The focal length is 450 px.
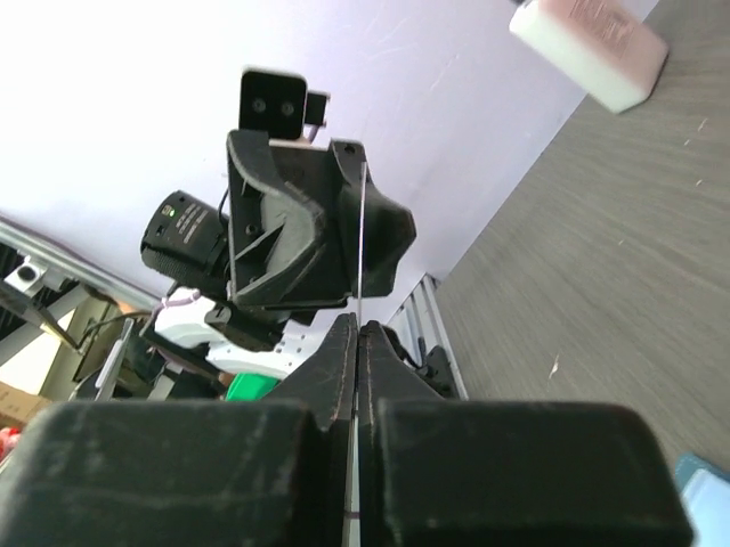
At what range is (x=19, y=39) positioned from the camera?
59.9cm

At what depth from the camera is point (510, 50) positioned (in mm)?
629

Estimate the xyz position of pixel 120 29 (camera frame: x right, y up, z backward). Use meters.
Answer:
(-0.334, 0.331, -0.599)

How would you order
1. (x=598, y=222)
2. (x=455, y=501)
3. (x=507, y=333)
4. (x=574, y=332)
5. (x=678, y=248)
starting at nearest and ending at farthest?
1. (x=455, y=501)
2. (x=678, y=248)
3. (x=574, y=332)
4. (x=598, y=222)
5. (x=507, y=333)

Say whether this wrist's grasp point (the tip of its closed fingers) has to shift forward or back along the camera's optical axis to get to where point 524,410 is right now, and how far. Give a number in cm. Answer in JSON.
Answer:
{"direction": "back", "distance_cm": 11.5}

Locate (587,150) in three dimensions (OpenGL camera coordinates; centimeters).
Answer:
(25.9, 14.3, -52.0)

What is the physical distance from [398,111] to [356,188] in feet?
1.553

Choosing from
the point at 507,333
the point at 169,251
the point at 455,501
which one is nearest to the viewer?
the point at 455,501

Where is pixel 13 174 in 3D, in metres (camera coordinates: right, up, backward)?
(-0.539, 0.150, -0.674)

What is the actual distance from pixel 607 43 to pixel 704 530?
43.2 cm

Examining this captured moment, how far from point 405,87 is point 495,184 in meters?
0.205

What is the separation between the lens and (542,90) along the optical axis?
2.132 ft

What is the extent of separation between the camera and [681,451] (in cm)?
26.0

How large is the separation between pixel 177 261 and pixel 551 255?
36.9cm

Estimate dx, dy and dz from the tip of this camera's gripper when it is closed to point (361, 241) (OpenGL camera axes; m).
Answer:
(0.000, 0.034, -0.071)

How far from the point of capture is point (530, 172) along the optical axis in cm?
62.3

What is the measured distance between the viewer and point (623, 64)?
0.453 meters

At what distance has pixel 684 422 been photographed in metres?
0.266

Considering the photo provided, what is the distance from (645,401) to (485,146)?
478mm

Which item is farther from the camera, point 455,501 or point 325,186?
point 325,186

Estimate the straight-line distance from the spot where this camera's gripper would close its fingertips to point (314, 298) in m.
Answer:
0.093

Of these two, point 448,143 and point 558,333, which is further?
point 448,143

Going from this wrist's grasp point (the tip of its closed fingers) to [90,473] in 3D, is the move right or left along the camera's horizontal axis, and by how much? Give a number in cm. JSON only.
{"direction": "left", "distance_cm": 1.6}

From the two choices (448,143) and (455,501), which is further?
(448,143)

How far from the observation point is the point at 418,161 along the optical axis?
693 mm

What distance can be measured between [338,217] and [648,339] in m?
0.241

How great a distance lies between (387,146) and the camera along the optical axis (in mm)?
685
